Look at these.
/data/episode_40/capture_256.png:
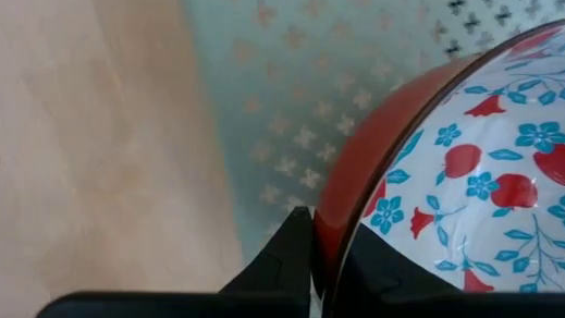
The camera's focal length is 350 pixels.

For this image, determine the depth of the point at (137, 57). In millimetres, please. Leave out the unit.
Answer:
212
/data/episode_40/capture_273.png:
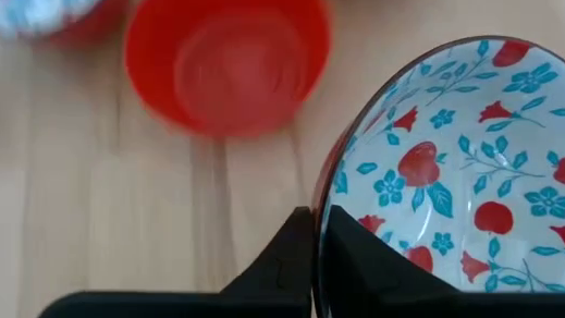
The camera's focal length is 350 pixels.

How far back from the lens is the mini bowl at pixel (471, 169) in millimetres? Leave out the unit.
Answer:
152
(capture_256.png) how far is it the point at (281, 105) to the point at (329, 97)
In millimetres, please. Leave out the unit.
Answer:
41
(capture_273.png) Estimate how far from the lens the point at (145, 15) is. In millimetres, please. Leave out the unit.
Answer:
211
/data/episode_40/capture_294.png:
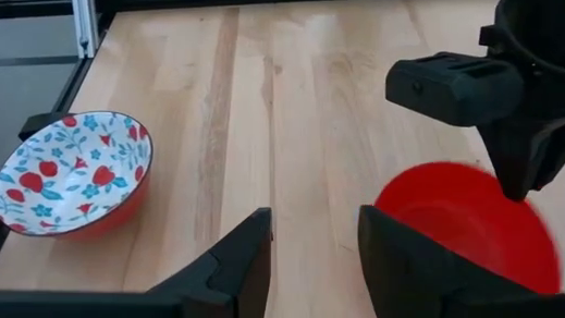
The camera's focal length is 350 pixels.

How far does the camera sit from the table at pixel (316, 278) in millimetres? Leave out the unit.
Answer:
264
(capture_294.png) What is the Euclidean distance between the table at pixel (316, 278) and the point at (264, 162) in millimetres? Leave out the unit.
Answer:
118
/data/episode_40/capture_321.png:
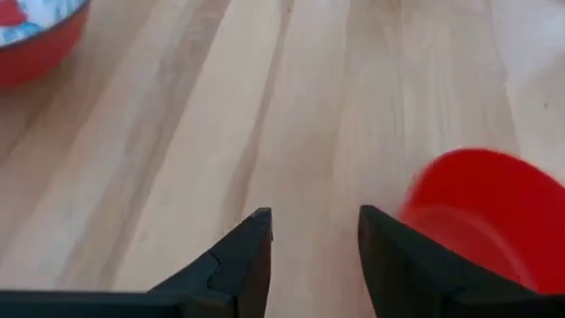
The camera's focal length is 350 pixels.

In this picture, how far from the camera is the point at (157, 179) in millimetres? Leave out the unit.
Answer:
180
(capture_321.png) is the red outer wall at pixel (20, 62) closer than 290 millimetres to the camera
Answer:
yes
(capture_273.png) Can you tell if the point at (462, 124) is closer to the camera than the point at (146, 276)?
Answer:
yes
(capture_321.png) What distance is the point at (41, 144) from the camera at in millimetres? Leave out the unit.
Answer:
174
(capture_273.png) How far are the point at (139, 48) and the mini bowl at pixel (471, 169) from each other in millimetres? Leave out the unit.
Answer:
192
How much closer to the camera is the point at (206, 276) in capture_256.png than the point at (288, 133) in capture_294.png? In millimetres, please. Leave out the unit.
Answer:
60
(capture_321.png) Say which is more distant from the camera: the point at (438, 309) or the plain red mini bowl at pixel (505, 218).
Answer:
plain red mini bowl at pixel (505, 218)
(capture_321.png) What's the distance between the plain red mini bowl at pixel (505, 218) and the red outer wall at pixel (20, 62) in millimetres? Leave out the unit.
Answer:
252
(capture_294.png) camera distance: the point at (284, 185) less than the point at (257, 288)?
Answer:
no
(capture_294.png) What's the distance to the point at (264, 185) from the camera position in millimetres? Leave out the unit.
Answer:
318
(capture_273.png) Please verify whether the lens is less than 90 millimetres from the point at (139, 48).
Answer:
no
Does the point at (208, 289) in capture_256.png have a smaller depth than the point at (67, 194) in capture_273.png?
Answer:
no
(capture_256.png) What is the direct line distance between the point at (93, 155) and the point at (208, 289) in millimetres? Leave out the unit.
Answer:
151
